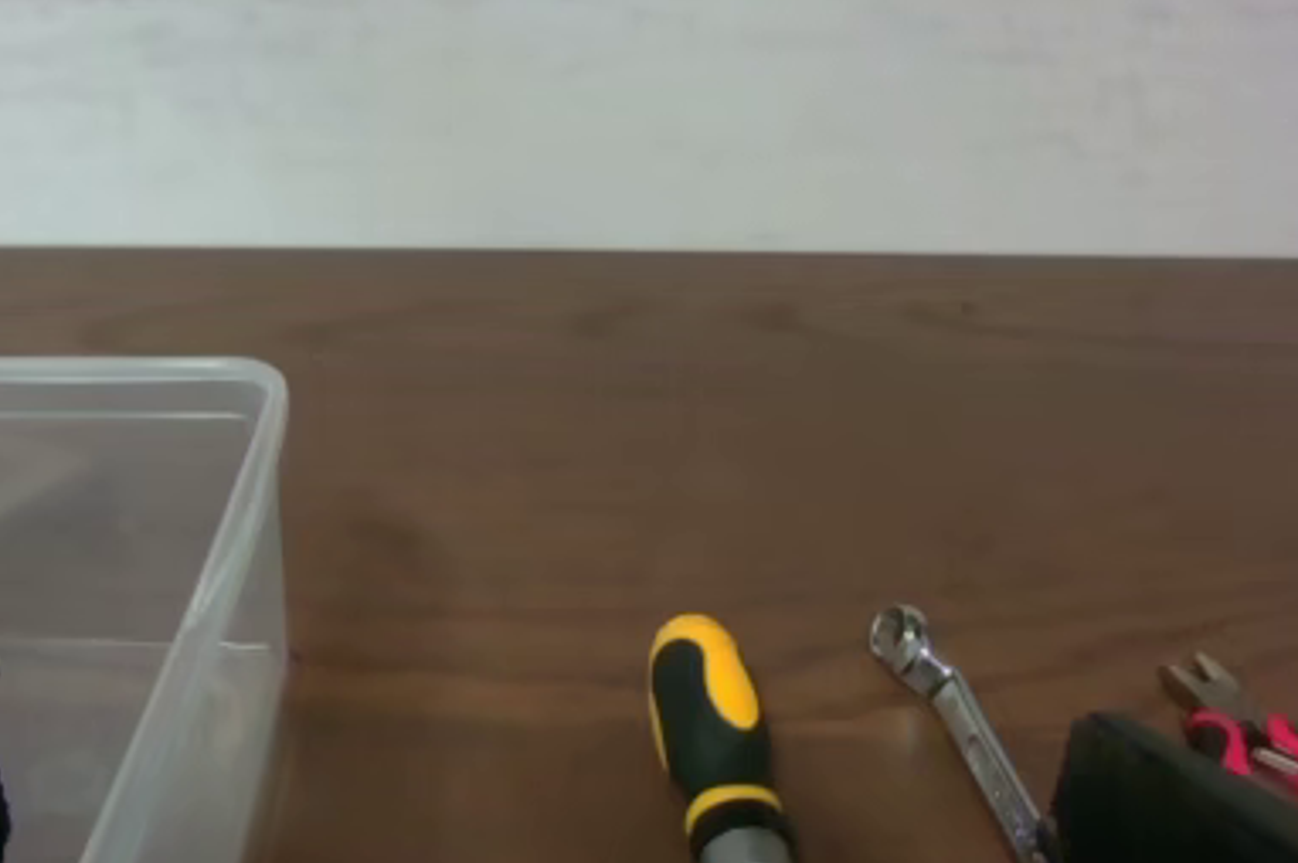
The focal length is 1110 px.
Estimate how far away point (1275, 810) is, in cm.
7.6
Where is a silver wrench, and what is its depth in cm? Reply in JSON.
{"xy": [902, 643], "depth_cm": 33.9}
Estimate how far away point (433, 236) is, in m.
0.62
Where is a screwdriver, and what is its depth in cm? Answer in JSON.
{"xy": [705, 701], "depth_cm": 28.8}
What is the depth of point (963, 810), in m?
0.29
